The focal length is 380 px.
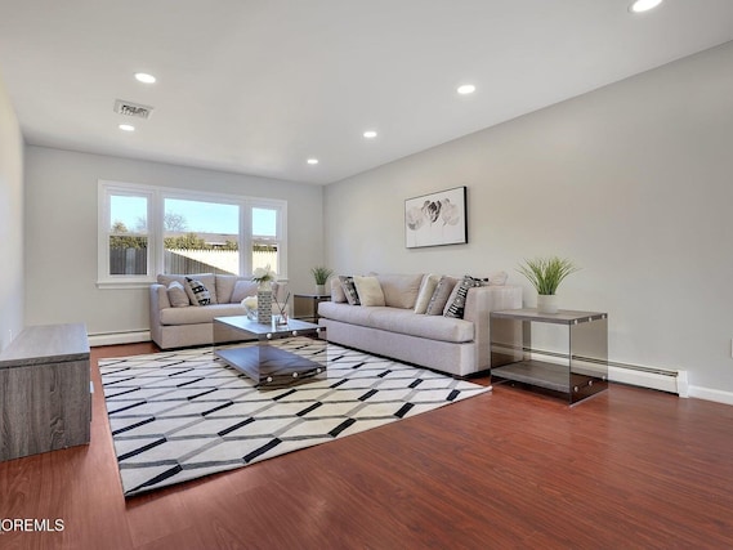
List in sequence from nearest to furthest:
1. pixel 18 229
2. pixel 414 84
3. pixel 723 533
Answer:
pixel 723 533 < pixel 414 84 < pixel 18 229

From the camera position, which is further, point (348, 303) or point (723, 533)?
point (348, 303)

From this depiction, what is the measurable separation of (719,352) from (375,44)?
3.19 m

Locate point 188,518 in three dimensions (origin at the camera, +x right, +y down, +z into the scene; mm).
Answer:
(-673, 920, 1403)

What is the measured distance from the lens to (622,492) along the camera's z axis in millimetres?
1646

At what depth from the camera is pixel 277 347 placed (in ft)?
15.0

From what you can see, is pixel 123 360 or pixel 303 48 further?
pixel 123 360

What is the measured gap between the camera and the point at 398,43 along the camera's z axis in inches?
101

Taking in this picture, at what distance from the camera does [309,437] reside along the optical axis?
2.13 m

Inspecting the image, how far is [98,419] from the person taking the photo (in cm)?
238

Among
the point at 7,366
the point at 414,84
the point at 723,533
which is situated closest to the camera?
the point at 723,533

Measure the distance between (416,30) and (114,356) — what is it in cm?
436

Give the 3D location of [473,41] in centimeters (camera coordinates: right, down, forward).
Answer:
(71, -156, 258)

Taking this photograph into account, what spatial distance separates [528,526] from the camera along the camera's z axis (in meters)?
1.41

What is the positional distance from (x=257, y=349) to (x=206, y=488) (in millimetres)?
2429

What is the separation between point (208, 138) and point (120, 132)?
0.90 meters

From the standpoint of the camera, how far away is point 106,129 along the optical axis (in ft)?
12.9

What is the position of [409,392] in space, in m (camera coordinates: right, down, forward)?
(0.33, 0.91, 2.97)

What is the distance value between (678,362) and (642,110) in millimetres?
1971

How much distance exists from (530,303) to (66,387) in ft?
12.4

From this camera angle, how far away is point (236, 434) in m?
2.13

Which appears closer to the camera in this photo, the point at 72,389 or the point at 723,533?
the point at 723,533

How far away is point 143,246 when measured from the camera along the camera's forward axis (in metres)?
5.13
